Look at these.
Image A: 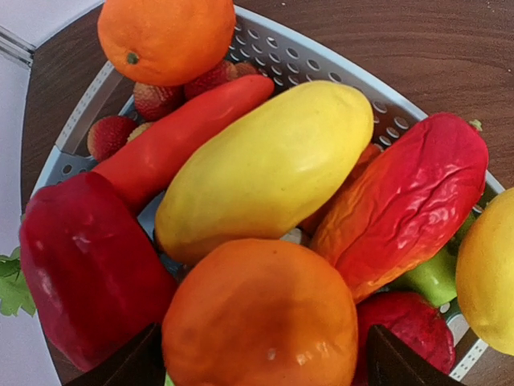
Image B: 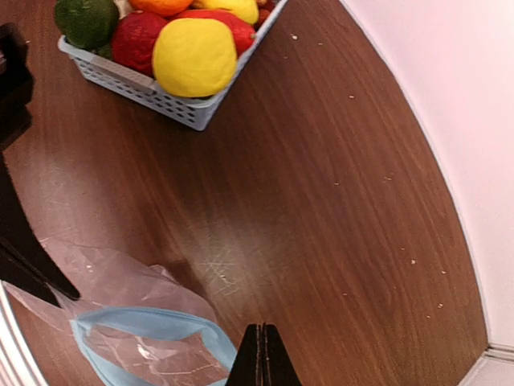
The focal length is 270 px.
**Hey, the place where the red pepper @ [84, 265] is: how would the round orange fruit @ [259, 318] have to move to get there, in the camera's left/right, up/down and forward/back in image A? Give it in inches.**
2.5 left, then 0.4 up, then 0.4 forward

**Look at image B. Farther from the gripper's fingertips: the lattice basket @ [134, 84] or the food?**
lattice basket

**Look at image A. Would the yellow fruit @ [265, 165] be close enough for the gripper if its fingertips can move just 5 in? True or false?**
true

